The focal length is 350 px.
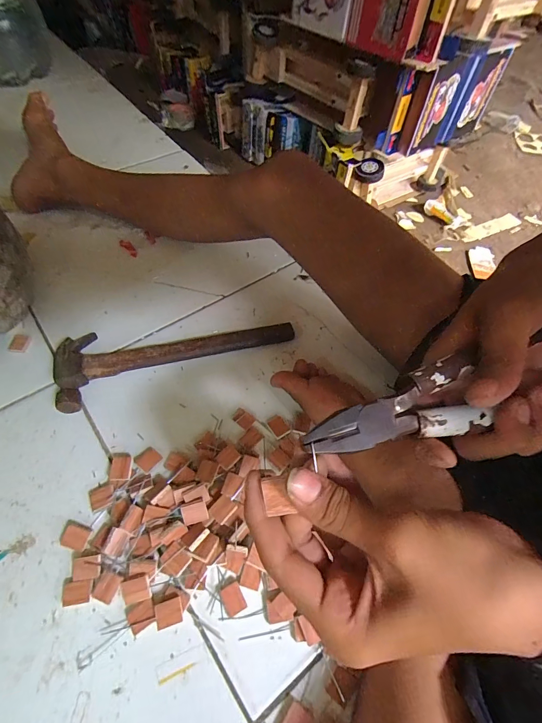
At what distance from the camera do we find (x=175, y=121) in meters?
1.022

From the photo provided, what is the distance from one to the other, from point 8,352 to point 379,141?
761mm

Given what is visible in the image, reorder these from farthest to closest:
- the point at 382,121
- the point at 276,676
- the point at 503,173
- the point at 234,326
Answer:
the point at 503,173 → the point at 382,121 → the point at 234,326 → the point at 276,676

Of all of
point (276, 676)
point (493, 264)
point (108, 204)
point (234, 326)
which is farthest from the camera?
point (493, 264)

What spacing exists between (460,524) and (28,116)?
2.727 feet

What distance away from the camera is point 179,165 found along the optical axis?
72.2 centimetres

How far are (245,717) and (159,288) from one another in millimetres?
492

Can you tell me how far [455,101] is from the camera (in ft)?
2.328

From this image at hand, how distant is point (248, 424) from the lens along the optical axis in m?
0.411

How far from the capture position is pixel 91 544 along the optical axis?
337mm

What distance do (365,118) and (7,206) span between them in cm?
70.1

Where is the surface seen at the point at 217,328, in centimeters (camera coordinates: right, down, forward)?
(-7.6, -4.6, 49.1)

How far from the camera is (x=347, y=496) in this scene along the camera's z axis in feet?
0.573

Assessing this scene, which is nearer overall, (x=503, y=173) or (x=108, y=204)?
(x=108, y=204)

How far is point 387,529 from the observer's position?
0.516 ft

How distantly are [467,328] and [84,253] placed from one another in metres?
0.567

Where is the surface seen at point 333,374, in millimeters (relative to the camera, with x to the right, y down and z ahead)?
(79, 16, 442)

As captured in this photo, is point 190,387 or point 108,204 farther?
point 108,204

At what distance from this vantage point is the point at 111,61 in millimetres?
1130

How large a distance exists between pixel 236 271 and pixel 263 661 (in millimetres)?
478

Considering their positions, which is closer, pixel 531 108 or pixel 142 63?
pixel 142 63

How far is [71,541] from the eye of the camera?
0.336m

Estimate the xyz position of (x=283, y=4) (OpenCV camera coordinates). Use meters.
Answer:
(0.035, -0.989, 0.963)
